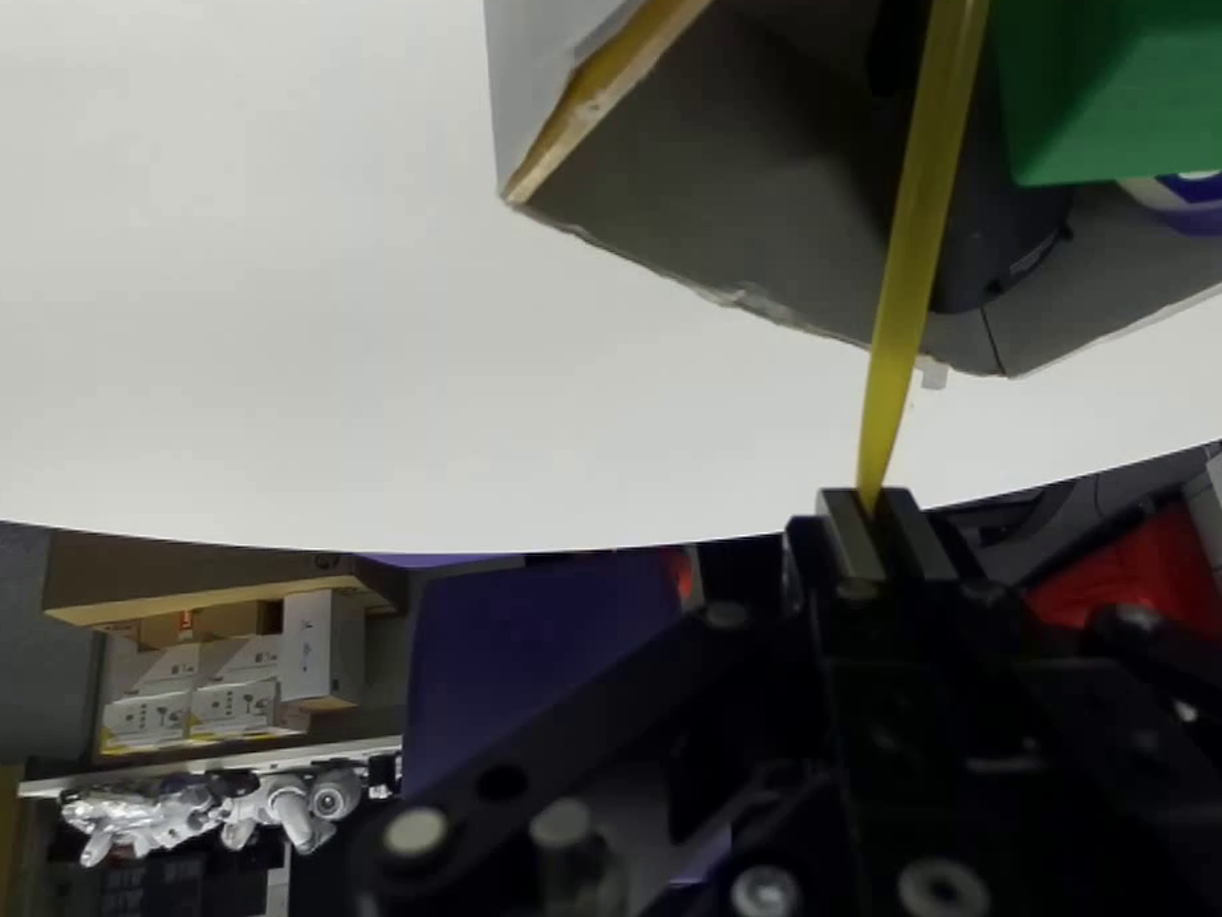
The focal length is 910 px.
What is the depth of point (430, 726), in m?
1.289
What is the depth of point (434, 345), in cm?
39.9
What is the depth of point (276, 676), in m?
1.844
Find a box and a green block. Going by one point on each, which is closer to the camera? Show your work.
Box: pixel (321, 613), depth ≈ 189.0 cm
Green block: pixel (1188, 65), depth ≈ 12.4 cm
Compare the depths: 12.4 < 189.0
Closer to the camera: green block
